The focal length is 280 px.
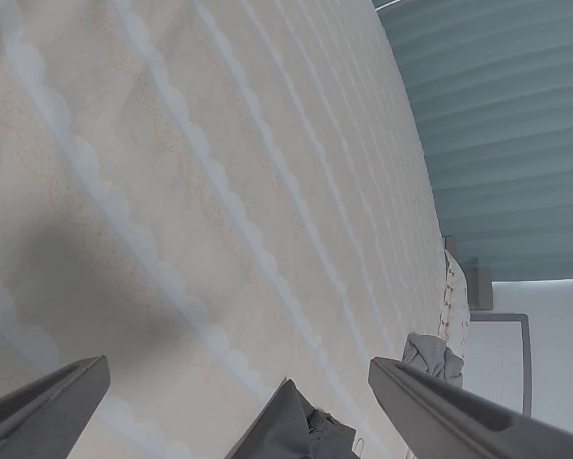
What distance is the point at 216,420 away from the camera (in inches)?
6.92

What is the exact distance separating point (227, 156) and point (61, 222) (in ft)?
0.413

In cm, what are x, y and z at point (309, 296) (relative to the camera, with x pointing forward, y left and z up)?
(28.5, -2.4, -6.7)

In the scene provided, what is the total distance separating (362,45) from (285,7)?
0.365 meters

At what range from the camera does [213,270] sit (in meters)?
0.186

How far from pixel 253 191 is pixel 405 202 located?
1.865 feet

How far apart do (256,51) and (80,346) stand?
0.277 m

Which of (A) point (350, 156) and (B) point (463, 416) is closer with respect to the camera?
(B) point (463, 416)

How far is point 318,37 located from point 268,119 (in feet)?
0.761

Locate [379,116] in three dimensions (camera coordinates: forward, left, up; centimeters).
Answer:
(58.6, -20.5, 23.9)

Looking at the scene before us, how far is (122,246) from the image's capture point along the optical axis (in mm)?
135

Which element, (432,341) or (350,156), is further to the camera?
(432,341)

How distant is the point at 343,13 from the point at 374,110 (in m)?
0.224

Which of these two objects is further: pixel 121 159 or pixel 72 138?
pixel 121 159

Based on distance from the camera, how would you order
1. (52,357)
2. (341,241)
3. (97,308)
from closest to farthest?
(52,357)
(97,308)
(341,241)

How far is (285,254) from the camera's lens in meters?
0.255

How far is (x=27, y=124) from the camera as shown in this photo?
9.4 cm

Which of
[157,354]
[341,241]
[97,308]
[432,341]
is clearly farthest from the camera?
[432,341]

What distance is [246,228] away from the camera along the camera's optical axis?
217 millimetres

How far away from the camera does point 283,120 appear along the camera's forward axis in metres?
0.271

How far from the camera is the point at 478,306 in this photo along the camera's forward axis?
1.522 metres

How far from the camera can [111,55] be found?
0.130m

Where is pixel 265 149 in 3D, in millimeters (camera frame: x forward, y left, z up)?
(243, 18, 69)
